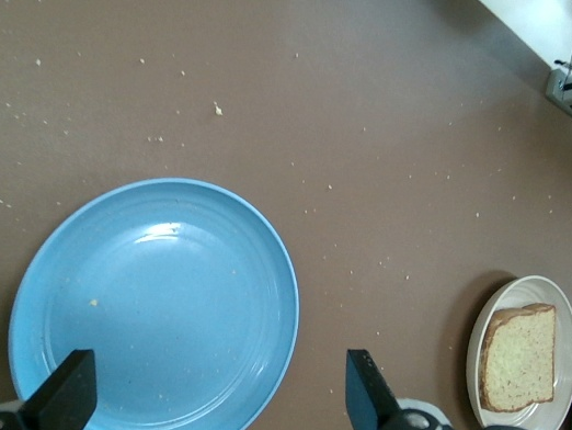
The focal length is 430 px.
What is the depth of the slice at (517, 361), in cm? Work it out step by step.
True span ≈ 11.1 cm
Edges: (517, 308), (517, 410)
Apparent span = 410 − 308 = 102 px
Distance = focal length × true span / apparent span = 430 × 11.1 / 102 = 46.8 cm
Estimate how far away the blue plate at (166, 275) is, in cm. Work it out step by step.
True span ≈ 19.7 cm
Edges: (11, 317), (297, 317)
Apparent span = 297 − 11 = 286 px
Distance = focal length × true span / apparent span = 430 × 19.7 / 286 = 29.6 cm
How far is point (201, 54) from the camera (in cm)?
32.7
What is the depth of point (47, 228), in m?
0.276
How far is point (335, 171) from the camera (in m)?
0.383
